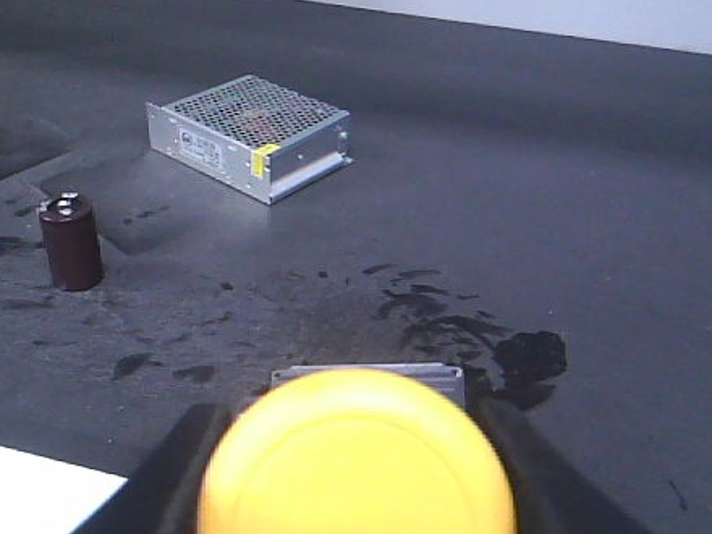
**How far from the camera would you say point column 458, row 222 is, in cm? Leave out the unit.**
56.6

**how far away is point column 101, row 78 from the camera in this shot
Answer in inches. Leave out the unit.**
29.1

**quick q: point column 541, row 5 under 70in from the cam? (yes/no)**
Yes.

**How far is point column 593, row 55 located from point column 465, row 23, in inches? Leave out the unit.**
6.1

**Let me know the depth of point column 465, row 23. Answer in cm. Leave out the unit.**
93.3

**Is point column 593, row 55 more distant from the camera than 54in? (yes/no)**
No.

